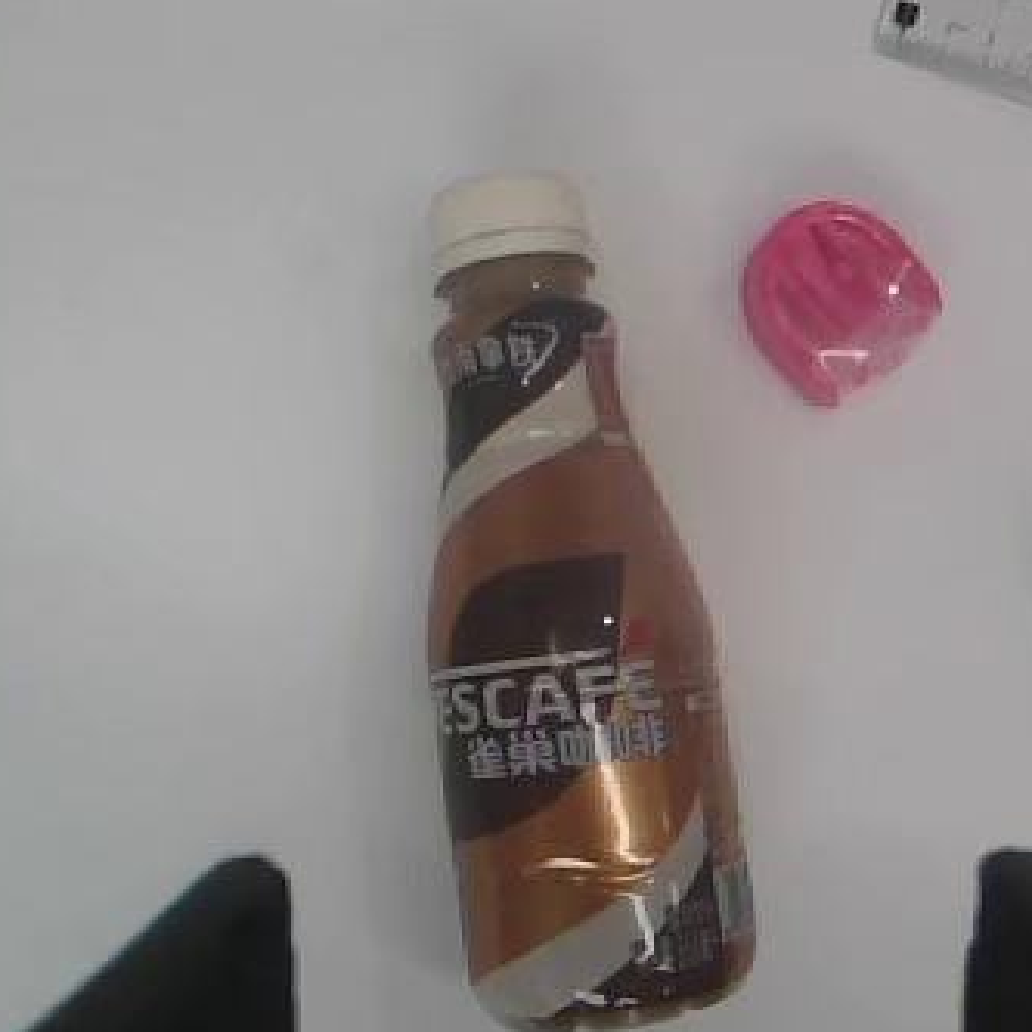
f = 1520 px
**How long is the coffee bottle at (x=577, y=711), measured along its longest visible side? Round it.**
Physically, the coffee bottle at (x=577, y=711) is about 0.16 m in length.

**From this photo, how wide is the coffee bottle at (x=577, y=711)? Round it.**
The coffee bottle at (x=577, y=711) has a width of 0.05 m.

